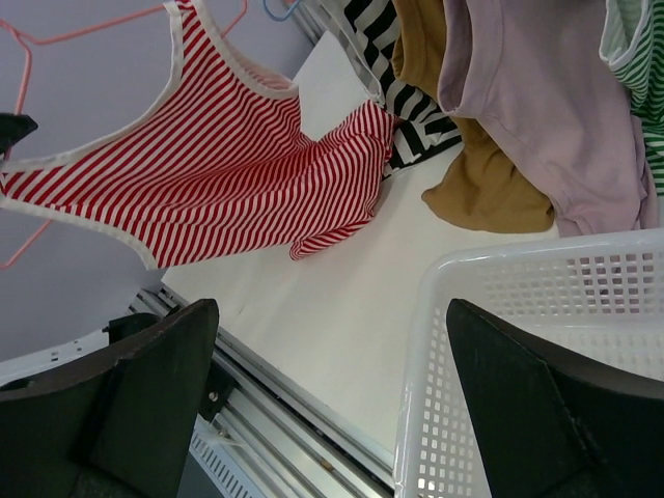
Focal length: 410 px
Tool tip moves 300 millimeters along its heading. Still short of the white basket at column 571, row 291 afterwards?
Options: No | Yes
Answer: No
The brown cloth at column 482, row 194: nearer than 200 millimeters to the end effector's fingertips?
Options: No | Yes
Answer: No
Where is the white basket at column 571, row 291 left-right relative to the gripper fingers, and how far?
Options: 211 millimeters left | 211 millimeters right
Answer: 211 millimeters right
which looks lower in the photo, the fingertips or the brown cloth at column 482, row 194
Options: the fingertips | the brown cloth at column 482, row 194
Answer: the fingertips
